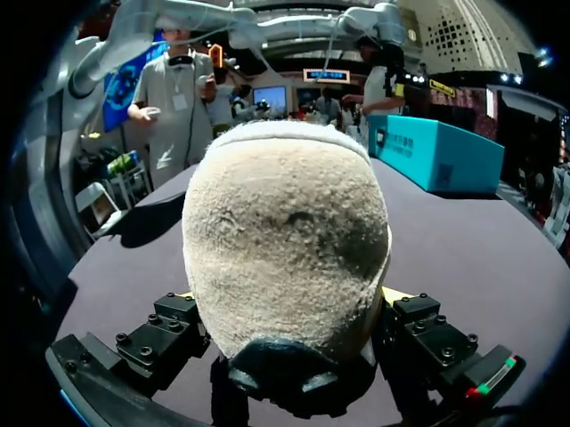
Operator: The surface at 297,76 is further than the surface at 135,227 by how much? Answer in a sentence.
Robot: Taking the surface at 135,227 as the reference, the surface at 297,76 is farther away by 452.3 centimetres.
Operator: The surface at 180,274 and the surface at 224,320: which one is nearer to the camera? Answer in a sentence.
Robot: In the depth comparison of the surface at 180,274 and the surface at 224,320, the closer one is the surface at 224,320.
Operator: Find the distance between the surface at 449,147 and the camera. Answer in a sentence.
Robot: The surface at 449,147 appears at a camera distance of 24.9 centimetres.
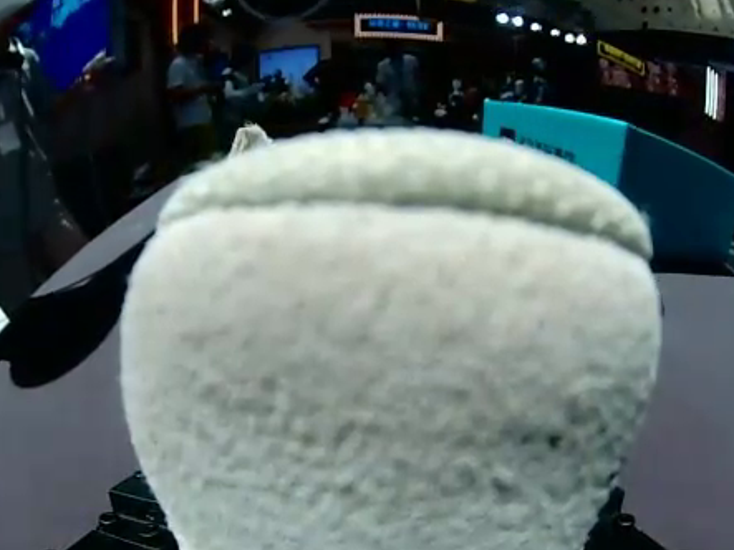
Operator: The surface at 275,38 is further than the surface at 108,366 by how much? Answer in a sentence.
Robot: Taking the surface at 108,366 as the reference, the surface at 275,38 is farther away by 380.8 centimetres.
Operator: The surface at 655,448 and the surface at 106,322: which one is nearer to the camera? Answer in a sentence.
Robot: In the depth comparison of the surface at 655,448 and the surface at 106,322, the closer one is the surface at 655,448.
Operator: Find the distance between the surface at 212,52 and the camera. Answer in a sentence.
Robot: The surface at 212,52 appears at a camera distance of 259.2 centimetres.
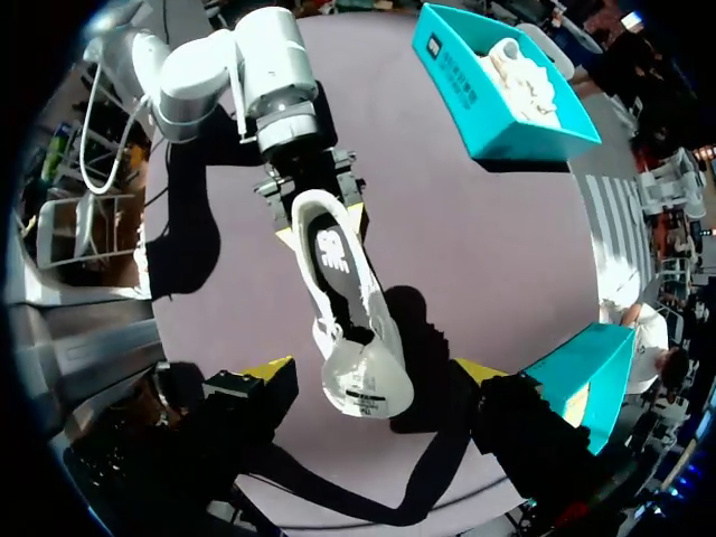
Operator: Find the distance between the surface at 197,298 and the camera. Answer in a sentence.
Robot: The surface at 197,298 appears at a camera distance of 30.8 centimetres.
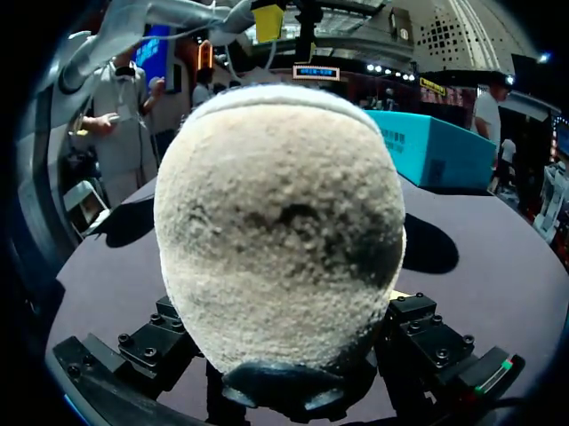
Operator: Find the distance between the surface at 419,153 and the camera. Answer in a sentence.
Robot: The surface at 419,153 appears at a camera distance of 28.9 centimetres.
